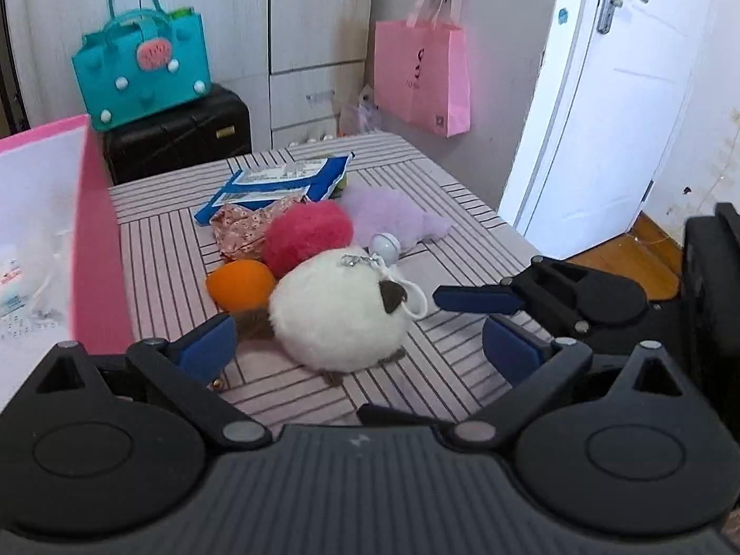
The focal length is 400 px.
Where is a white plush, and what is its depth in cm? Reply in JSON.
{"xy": [329, 318], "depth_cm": 20.6}
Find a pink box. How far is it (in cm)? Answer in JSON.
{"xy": [44, 175], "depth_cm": 26.1}
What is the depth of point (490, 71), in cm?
81.4
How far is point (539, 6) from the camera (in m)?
0.644
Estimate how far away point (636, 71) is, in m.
0.830
